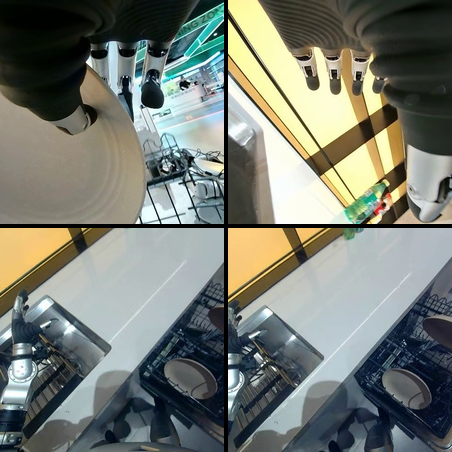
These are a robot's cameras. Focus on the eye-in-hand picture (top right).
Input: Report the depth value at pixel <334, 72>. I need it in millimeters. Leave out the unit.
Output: 171
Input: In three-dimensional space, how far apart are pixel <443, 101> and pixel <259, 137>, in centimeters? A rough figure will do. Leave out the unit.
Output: 32
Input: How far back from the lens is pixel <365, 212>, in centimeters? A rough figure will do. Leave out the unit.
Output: 63
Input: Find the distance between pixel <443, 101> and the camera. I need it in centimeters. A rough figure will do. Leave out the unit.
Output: 6
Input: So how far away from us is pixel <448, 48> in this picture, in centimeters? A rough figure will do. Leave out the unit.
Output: 5
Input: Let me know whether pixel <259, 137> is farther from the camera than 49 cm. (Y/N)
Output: N
